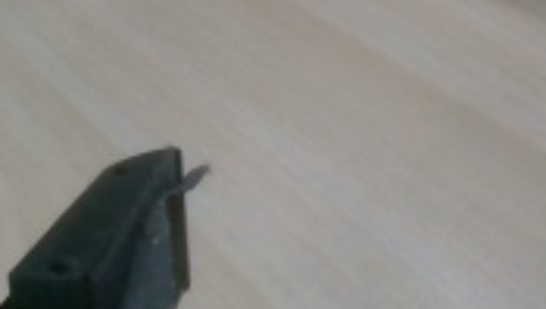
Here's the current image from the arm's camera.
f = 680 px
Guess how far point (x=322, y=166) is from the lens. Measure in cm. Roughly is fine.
As far as I can tell, point (x=322, y=166) is 19 centimeters from the camera.
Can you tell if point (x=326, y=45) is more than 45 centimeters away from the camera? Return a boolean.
False
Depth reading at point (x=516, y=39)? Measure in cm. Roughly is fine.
Point (x=516, y=39) appears at a camera distance of 21 centimeters.
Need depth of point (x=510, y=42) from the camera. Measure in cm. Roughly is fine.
The camera is separated from point (x=510, y=42) by 21 centimeters.
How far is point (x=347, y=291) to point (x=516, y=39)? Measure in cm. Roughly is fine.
Point (x=347, y=291) and point (x=516, y=39) are 10 centimeters apart.
